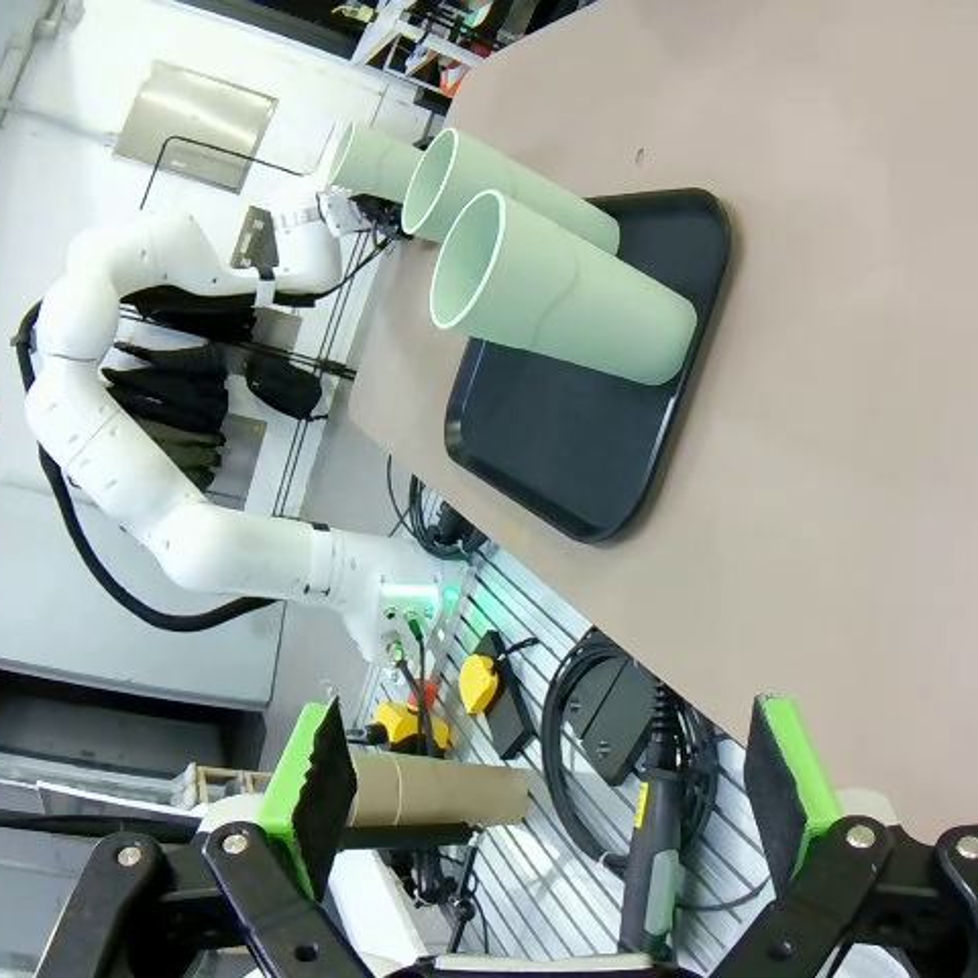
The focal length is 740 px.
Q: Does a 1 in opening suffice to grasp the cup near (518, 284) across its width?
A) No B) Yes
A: A) No
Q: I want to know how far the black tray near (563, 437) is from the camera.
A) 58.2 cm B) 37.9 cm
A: A) 58.2 cm
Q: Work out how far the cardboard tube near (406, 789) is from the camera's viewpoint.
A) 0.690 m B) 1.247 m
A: A) 0.690 m
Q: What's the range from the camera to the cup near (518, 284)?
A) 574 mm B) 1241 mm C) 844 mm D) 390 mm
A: D) 390 mm
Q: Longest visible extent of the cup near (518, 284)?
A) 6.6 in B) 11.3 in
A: A) 6.6 in
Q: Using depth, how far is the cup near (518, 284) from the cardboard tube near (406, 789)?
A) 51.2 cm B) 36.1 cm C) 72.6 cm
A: A) 51.2 cm
